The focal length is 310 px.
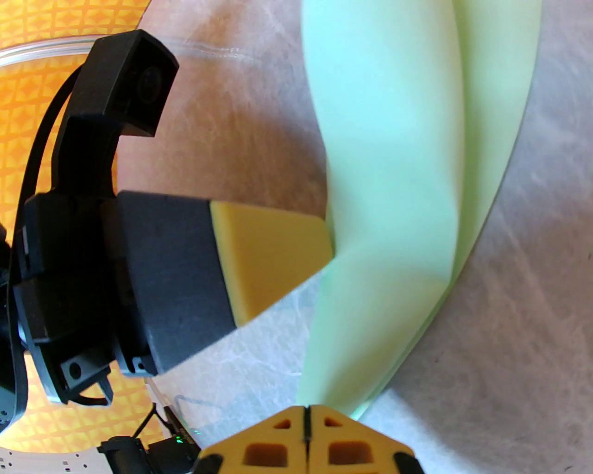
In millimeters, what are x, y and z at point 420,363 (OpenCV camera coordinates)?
(36, 33, 85)

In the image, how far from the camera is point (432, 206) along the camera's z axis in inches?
2.95

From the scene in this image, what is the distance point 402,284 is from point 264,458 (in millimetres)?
64

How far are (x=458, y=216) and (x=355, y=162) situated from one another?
0.119 feet

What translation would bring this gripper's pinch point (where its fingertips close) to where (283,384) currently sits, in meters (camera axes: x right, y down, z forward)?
(-0.011, 0.016, 0.055)

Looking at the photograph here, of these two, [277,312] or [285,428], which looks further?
[277,312]

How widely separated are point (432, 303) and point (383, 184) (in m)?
0.036

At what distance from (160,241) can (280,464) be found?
7.0cm

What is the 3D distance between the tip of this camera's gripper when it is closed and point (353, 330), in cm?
3.0

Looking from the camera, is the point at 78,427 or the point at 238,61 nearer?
the point at 238,61

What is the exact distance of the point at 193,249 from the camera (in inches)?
3.09

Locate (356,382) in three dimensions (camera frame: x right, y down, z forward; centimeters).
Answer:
(2.0, 4.5, 10.1)

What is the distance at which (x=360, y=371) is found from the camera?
0.326 ft

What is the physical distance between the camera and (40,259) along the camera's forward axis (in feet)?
0.208

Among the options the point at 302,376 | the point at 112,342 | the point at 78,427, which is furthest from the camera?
the point at 78,427

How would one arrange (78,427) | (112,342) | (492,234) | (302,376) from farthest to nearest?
(78,427), (302,376), (112,342), (492,234)

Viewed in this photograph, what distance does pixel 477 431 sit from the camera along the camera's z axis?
0.070m

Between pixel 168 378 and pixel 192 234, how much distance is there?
0.366 m

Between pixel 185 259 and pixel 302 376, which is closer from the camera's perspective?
pixel 185 259

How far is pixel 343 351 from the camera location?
0.341 feet

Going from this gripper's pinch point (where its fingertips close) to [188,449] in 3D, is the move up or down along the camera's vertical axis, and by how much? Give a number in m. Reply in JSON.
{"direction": "down", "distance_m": 0.229}

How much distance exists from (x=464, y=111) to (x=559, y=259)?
0.142 feet

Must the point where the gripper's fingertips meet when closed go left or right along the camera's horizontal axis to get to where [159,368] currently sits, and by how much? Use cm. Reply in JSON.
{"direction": "left", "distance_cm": 4.4}

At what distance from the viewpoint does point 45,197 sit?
66mm

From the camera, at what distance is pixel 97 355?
8.8 centimetres

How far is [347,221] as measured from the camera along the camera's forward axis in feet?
0.317

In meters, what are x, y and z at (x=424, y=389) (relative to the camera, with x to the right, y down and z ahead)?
(0.038, 0.042, 0.084)
